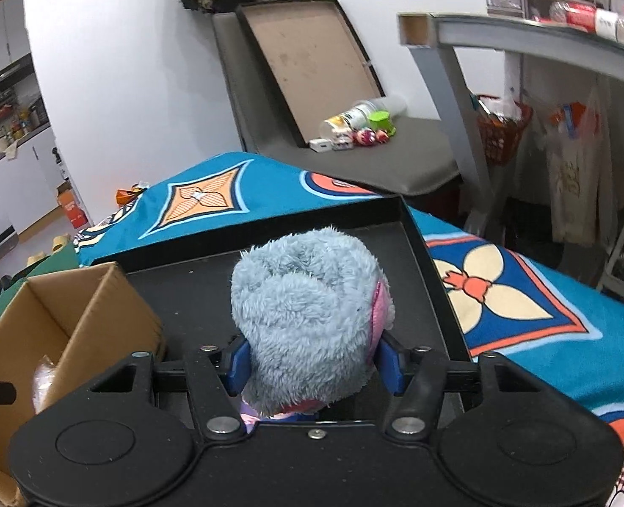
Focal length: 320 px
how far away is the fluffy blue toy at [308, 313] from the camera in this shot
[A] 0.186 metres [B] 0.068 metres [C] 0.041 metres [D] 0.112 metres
D
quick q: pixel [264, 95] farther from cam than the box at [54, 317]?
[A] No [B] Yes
B
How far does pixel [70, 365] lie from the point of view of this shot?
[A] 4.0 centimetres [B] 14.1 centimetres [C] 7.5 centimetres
B
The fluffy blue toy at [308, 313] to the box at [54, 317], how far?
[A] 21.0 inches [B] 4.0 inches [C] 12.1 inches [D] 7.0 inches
C
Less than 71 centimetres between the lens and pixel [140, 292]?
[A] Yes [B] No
A
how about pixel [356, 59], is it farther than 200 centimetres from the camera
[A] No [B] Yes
A
